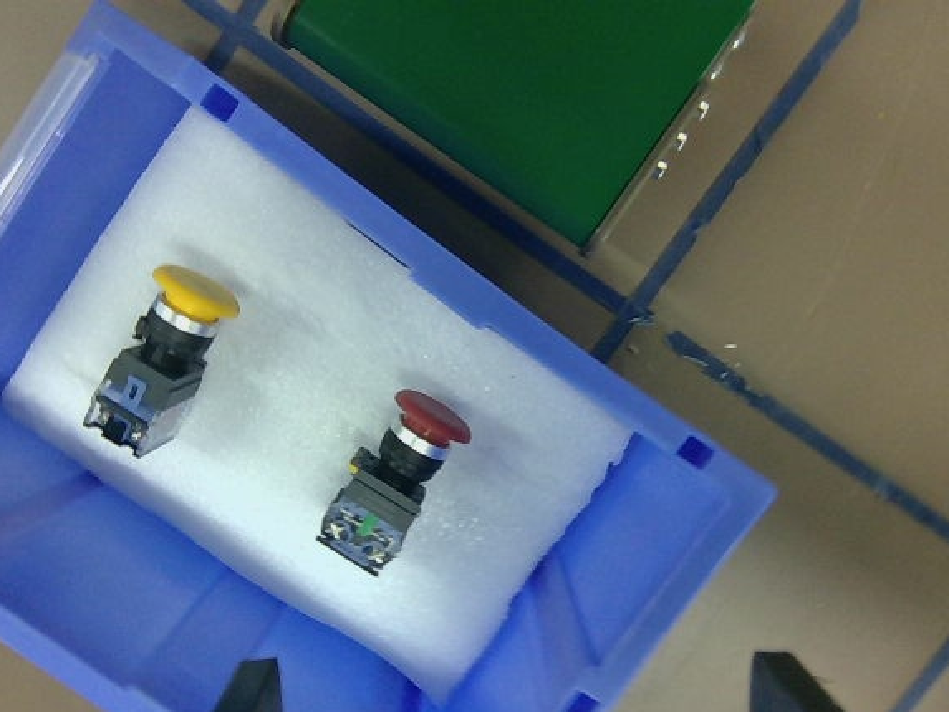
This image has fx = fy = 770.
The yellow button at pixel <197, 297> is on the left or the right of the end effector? Left
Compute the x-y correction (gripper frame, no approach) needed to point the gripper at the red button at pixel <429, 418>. Left by 2.2 centimeters and up by 3.1 centimeters
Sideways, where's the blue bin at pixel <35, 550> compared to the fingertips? Left by 18.0 centimeters
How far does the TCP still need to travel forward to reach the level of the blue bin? ~14.7 centimeters
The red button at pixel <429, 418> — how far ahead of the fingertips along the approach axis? ~18.2 centimeters
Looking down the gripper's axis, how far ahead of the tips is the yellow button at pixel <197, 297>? ~17.0 centimeters
